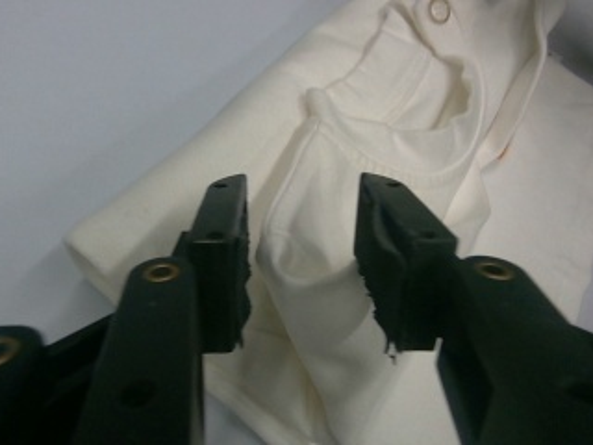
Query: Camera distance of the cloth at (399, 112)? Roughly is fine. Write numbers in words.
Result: seventeen centimetres
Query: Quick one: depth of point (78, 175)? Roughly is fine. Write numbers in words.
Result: thirteen centimetres
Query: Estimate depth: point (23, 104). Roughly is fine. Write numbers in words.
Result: fourteen centimetres
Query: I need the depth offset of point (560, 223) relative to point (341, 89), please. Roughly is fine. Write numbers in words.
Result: five centimetres
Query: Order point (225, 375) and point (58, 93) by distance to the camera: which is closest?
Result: point (225, 375)
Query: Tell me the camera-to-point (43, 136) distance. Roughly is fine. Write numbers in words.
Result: thirteen centimetres
